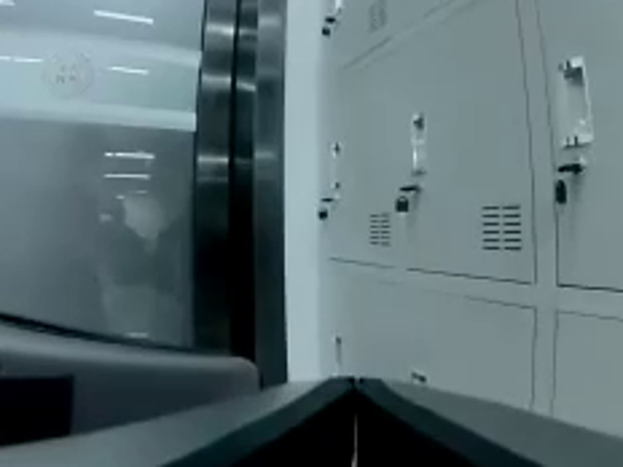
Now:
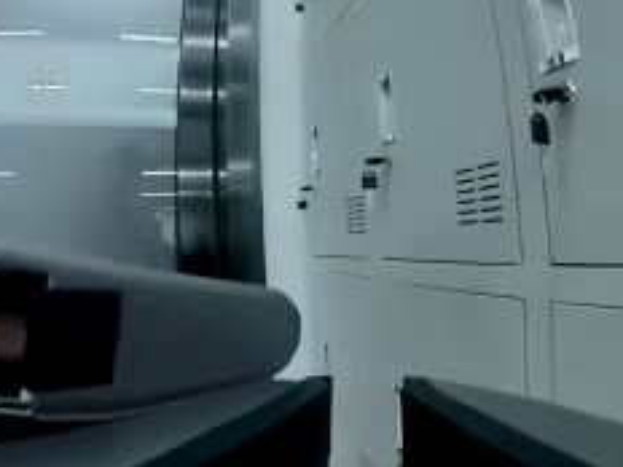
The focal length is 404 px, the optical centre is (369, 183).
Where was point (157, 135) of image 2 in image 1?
[175, 134]
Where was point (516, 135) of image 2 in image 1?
[538, 188]
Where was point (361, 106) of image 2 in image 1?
[390, 136]
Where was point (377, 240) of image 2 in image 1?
[401, 252]
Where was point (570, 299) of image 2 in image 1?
[571, 310]
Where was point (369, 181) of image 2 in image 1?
[402, 204]
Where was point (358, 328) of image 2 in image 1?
[375, 324]
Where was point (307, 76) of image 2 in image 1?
[328, 94]
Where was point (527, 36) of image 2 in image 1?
[553, 116]
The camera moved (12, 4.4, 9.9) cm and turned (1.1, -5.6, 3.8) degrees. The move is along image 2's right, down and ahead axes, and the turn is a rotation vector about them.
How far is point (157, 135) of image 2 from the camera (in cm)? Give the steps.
Match in image 1: (175, 134)
Lens distortion: too large to triangulate
Estimated depth ≈ 95.4 cm
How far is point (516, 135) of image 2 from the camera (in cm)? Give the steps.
Match in image 1: (538, 188)
Lens distortion: too large to triangulate
Estimated depth ≈ 35.9 cm
